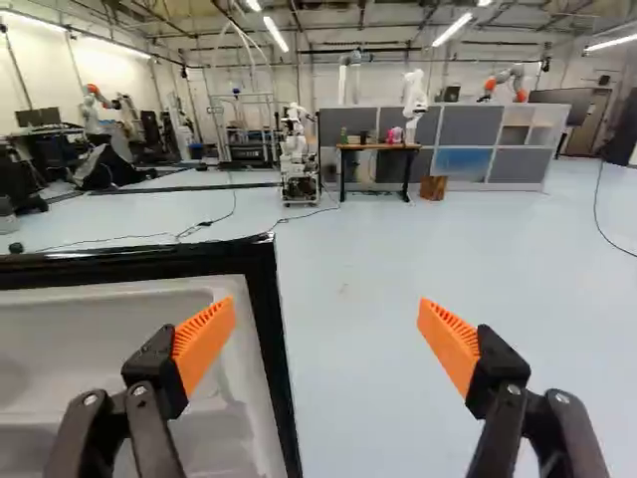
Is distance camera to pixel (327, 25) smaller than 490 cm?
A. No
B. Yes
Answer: A
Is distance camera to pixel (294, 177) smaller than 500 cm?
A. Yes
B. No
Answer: A
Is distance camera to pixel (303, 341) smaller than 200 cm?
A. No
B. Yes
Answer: B
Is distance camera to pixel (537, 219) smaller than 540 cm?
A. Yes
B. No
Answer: A
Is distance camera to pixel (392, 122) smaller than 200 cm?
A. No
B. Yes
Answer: A
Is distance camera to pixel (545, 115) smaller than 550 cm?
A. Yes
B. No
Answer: A
